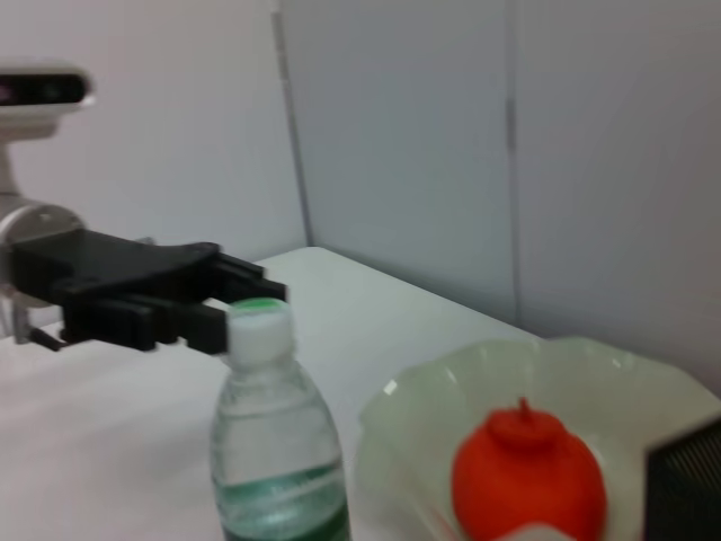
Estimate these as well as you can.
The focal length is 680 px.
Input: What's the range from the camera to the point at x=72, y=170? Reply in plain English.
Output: In this image, the depth of the point at x=72, y=170 is roughly 80.1 centimetres.
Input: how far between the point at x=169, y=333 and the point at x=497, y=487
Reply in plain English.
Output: A straight line from the point at x=169, y=333 to the point at x=497, y=487 would be 19.2 centimetres long.
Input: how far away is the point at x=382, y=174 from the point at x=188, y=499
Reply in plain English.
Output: The estimated distance from the point at x=382, y=174 to the point at x=188, y=499 is 45.0 centimetres.
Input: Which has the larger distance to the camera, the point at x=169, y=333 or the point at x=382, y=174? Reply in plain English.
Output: Comparing the point at x=382, y=174 and the point at x=169, y=333, the more distant object is the point at x=382, y=174.
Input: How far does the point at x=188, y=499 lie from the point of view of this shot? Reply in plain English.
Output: Relative to the camera, the point at x=188, y=499 sits at a depth of 47.1 centimetres.
